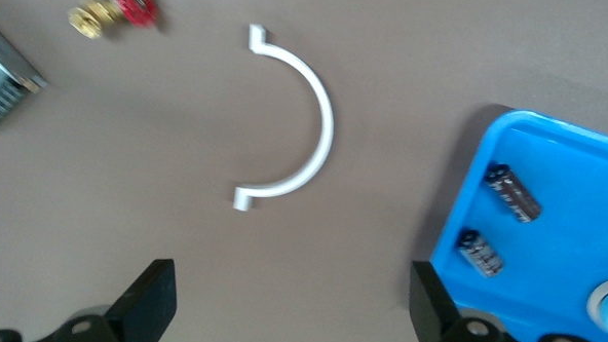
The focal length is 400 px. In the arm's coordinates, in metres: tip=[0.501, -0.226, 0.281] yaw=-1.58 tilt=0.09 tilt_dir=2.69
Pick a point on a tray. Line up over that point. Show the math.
Tray: pixel (561, 148)
Going straight down, the gripper lands at: (317, 147)
Error right in the picture ≈ 0.264 m
Error up in the picture ≈ -0.006 m
Picture right, in the arm's axes = (cos(yaw), sin(yaw)) = (cos(-1.58), sin(-1.58)) = (-0.009, -1.000)
Picture up, in the arm's axes = (-sin(yaw), cos(yaw)) = (1.000, -0.009)
Move = error right × picture right + error up × picture up = 0.264 × (-0.009, -1.000) + (-0.006) × (1.000, -0.009) = (-0.008, -0.264) m
New position = tip + move = (0.501, -0.226) + (-0.008, -0.264) = (0.493, -0.490) m
Length of the move = √((-0.008)² + (-0.264)²) = 0.264 m
Already lined up (within 0.02 m)? 0.264 ≥ 0.02, so no
